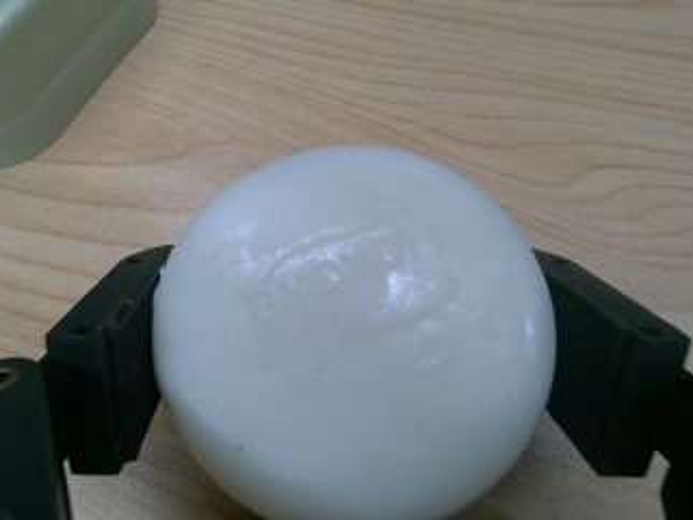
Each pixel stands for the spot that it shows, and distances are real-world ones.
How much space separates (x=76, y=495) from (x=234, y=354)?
0.057 m

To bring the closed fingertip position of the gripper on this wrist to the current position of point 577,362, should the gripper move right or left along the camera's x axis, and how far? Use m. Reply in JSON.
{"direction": "right", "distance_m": 0.039}

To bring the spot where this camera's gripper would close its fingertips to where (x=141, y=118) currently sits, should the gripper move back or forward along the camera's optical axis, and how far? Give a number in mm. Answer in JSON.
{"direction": "forward", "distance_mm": 21}

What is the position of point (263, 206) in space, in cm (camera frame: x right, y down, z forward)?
(-1.4, -0.9, 7.7)

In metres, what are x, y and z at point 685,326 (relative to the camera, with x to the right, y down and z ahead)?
(0.075, 0.015, 0.112)

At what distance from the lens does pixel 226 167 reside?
127 mm

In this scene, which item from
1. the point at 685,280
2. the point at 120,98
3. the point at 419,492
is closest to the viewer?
the point at 419,492

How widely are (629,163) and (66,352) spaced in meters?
0.137

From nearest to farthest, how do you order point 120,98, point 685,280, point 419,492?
1. point 419,492
2. point 685,280
3. point 120,98

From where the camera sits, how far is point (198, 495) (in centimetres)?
9.3

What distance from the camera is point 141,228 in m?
0.118

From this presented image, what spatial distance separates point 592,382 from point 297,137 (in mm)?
93

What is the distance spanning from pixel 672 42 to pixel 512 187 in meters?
0.075

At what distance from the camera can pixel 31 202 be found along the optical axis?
0.120 meters

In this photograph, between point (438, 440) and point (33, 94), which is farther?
point (33, 94)

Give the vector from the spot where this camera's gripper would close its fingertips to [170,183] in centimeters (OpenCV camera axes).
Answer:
(-4.6, -2.7, 1.2)

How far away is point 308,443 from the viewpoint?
0.063m

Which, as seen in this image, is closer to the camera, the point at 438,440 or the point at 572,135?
the point at 438,440

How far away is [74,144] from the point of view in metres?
0.129

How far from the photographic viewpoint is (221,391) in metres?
0.066

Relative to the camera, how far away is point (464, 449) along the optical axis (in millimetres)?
65

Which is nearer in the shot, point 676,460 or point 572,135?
point 676,460

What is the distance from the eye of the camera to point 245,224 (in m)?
0.075

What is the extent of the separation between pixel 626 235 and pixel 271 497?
104 mm

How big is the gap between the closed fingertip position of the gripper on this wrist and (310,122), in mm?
51

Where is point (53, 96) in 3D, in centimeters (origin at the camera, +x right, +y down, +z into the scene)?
(-8.2, -4.6, 12.4)

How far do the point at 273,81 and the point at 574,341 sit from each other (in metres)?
0.108
